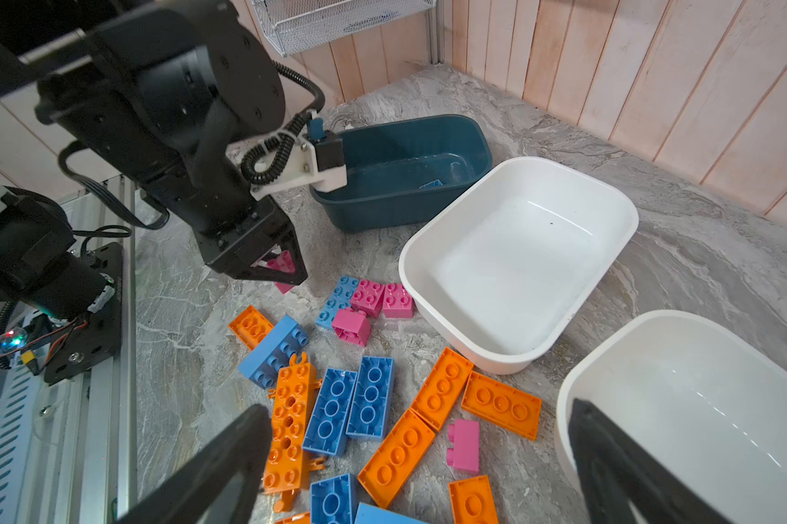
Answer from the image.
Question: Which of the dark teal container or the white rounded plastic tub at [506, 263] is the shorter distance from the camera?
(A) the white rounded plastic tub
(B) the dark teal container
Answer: A

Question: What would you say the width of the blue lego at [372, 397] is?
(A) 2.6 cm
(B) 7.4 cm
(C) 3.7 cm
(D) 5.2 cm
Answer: C

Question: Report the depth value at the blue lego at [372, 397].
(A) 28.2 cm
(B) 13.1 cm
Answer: A

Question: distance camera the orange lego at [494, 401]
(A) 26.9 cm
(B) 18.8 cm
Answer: A

